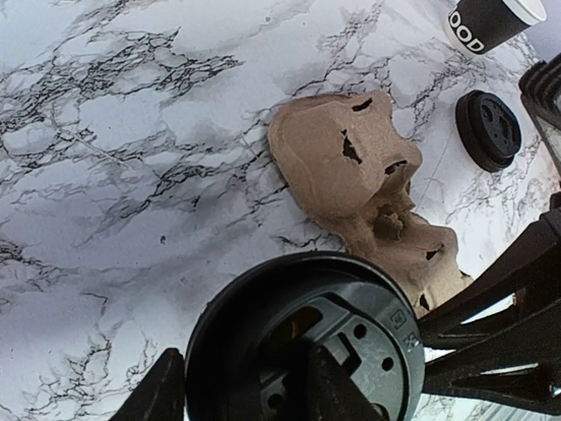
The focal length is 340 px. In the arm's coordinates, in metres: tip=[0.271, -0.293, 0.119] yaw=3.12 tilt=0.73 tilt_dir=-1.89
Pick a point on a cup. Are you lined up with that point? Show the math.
Cup: pixel (501, 6)
Spot straight below the gripper: (245, 362)
Error right in the image ≈ 0.282 m
Error up in the image ≈ 0.263 m
Image right, in the arm's axes = (cos(yaw), sin(yaw)) = (cos(3.12), sin(3.12)) = (-1.000, 0.022)
Image up, in the arm's axes = (-sin(yaw), cos(yaw)) = (-0.022, -1.000)
Move = error right × image right + error up × image up = 0.282 × (-1.000, 0.022) + 0.263 × (-0.022, -1.000) = (-0.288, -0.257) m
New position = tip + move = (0.271, -0.293) + (-0.288, -0.257) = (-0.017, -0.550) m
Distance to move = √((-0.288)² + (-0.257)²) = 0.386 m
Lined up (within 0.02 m)? 0.386 ≥ 0.02, so no
